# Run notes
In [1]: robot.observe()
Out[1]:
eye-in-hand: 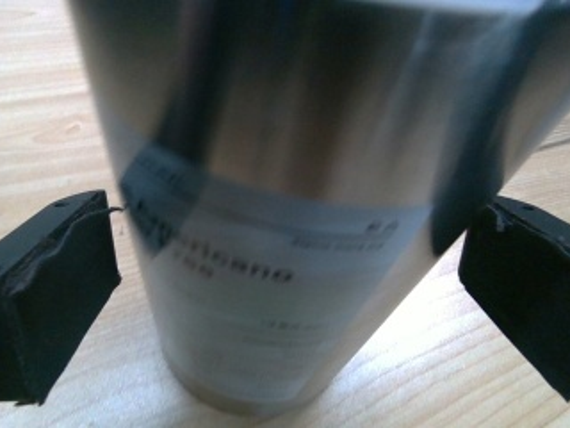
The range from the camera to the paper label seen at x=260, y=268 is sixty-seven millimetres.
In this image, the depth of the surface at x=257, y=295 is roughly seventy-four millimetres.
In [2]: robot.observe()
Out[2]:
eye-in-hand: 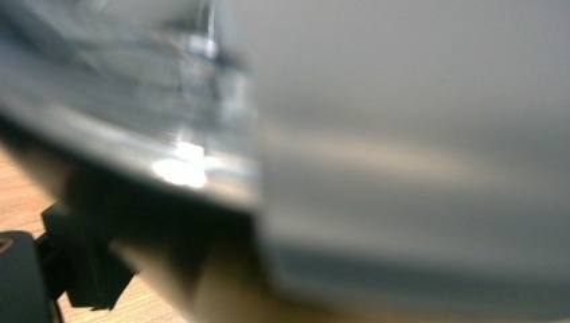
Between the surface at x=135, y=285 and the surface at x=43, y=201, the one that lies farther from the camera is the surface at x=43, y=201.
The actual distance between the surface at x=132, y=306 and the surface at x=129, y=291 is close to nine millimetres.
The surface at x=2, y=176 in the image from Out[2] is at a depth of two hundred thirteen millimetres.
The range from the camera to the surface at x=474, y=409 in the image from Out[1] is one hundred seventy-one millimetres.
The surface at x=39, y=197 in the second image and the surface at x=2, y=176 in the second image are thirty-eight millimetres apart.
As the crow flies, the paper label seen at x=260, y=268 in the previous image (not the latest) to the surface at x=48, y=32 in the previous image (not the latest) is three hundred forty-three millimetres.
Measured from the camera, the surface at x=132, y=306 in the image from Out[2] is one hundred sixty-four millimetres away.
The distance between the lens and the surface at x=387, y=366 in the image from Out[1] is one hundred seventy-seven millimetres.
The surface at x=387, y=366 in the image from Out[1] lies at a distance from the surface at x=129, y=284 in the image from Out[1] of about one hundred twenty-six millimetres.
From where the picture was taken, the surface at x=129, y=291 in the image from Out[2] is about one hundred sixty-nine millimetres away.
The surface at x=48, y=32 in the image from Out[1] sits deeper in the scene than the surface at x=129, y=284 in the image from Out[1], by one hundred twenty-three millimetres.
